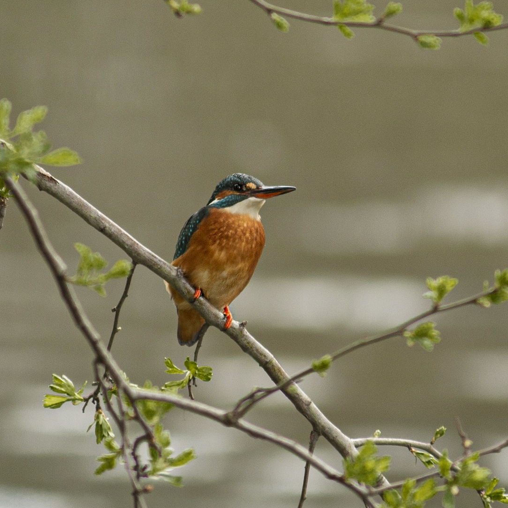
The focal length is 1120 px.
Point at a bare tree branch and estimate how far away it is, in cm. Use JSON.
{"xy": [200, 306], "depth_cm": 63.4}
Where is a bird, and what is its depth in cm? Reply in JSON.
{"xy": [221, 250], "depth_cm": 75.9}
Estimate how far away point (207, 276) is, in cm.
74.2
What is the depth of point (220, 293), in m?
0.75
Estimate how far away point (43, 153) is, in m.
0.44
